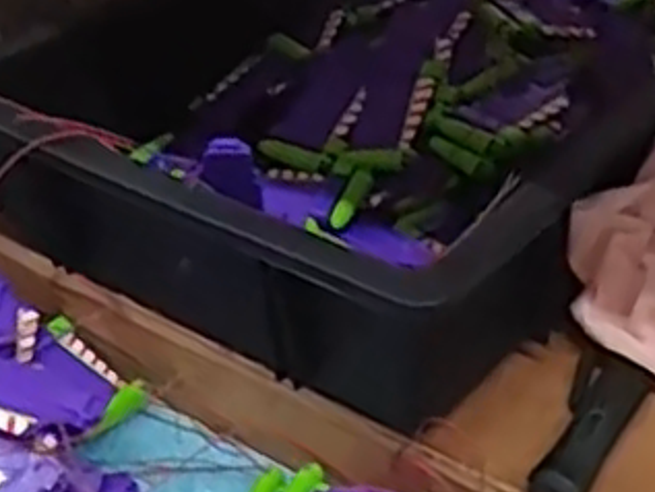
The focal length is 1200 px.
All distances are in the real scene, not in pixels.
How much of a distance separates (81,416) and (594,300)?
24.6 centimetres

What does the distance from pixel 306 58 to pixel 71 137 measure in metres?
0.206

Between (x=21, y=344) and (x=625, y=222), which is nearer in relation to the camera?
(x=625, y=222)

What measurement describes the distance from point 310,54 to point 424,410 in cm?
27.7

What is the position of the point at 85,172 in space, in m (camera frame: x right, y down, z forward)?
(-0.106, -0.032, 0.534)

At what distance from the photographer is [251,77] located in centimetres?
71.6

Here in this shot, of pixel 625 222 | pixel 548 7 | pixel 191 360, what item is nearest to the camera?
pixel 625 222

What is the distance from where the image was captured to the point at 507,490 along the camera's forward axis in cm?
48.7

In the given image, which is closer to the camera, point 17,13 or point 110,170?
point 110,170

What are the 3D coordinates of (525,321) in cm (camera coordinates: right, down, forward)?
(8.6, 3.3, 51.6)

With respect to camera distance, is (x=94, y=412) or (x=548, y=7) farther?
(x=548, y=7)

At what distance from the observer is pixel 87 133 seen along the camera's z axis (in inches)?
21.29

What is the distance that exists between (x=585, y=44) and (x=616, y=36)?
58mm

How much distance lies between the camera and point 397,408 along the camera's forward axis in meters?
0.500

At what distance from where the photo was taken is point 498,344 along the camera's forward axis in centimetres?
51.4

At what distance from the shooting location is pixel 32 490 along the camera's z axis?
548 mm

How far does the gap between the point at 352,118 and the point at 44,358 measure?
20.4 centimetres

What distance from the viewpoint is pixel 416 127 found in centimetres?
63.3

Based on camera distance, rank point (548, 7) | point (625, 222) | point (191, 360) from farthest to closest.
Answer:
point (548, 7)
point (191, 360)
point (625, 222)

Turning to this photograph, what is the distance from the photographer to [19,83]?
616 millimetres

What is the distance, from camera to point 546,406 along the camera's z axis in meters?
0.523

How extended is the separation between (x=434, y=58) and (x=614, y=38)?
12.3 cm

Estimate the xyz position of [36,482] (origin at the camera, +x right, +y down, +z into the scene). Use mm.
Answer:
(-131, 107, 549)
